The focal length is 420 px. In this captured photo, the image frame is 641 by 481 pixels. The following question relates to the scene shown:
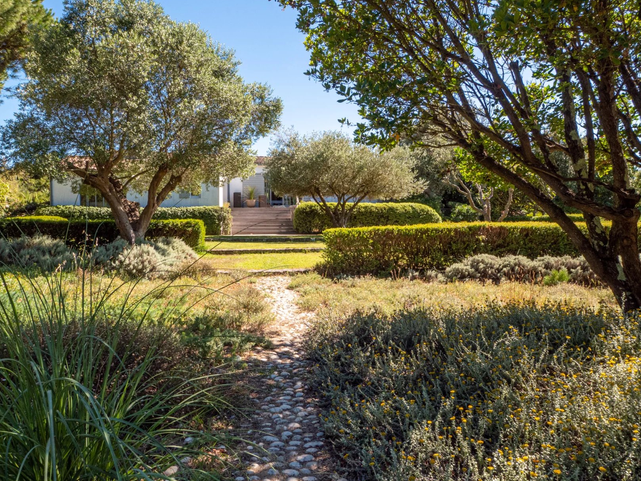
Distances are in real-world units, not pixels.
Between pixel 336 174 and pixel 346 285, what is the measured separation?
11679mm

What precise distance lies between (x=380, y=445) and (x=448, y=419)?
0.53 meters

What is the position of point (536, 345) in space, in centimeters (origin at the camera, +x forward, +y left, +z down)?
(354, -183, 89)

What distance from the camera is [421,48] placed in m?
4.78

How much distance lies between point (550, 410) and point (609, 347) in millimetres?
1171

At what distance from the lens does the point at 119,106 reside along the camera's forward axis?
935 centimetres

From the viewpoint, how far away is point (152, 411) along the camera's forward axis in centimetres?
197

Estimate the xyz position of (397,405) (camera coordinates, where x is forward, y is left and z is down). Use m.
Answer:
(2.90, -0.53, 1.13)

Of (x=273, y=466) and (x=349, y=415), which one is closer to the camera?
(x=273, y=466)

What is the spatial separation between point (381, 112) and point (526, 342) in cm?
244

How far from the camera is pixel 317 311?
20.1 ft

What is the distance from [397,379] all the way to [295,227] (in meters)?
18.7

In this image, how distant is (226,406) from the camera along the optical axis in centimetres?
321

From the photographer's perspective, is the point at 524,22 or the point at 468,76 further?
the point at 468,76

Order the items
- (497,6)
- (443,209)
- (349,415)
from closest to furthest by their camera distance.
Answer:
1. (349,415)
2. (497,6)
3. (443,209)

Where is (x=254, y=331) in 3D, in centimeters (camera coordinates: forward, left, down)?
(531, 82, 113)

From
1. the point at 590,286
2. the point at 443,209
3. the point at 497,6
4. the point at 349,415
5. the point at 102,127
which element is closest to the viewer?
the point at 349,415

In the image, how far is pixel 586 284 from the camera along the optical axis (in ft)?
26.0

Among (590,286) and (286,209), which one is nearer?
(590,286)

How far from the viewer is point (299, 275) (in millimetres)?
9806

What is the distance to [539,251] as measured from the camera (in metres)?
10.2

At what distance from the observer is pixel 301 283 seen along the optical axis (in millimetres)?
8594

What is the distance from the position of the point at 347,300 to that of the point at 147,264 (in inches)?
170
